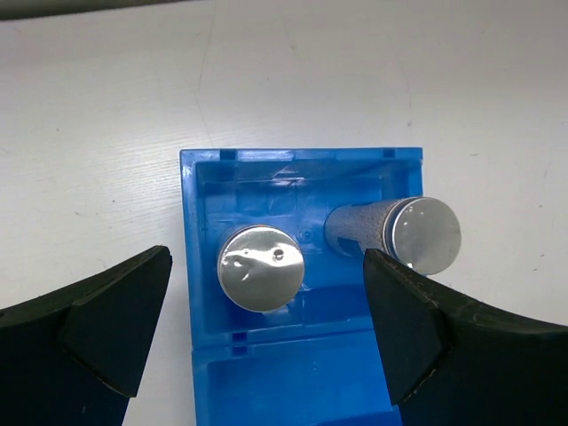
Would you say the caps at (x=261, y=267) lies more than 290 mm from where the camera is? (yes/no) no
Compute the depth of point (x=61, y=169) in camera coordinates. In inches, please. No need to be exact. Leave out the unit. 14
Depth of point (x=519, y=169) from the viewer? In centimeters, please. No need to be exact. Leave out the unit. 45
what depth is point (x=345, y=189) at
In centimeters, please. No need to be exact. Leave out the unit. 40
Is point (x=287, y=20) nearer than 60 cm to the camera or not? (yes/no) yes
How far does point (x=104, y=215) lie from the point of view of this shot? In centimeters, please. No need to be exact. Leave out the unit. 36
